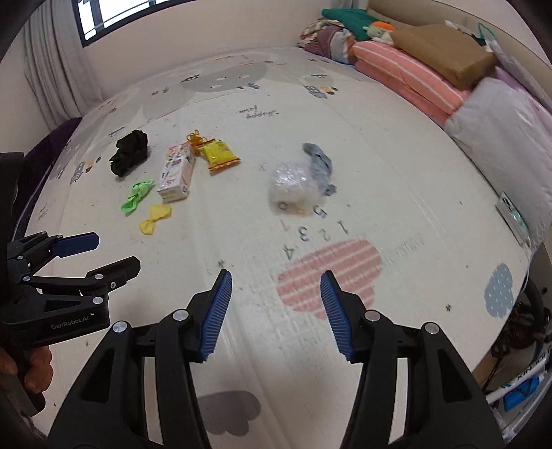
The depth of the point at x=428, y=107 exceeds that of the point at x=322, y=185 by 190 mm.
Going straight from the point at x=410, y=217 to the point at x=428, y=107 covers 550 mm.
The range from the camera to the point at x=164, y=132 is 488 mm.
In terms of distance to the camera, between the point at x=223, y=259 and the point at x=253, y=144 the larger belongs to the point at x=253, y=144.
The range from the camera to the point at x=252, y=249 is 306 mm.
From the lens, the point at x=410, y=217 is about 325 mm away.
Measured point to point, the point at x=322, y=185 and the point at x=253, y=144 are 190 mm apart.
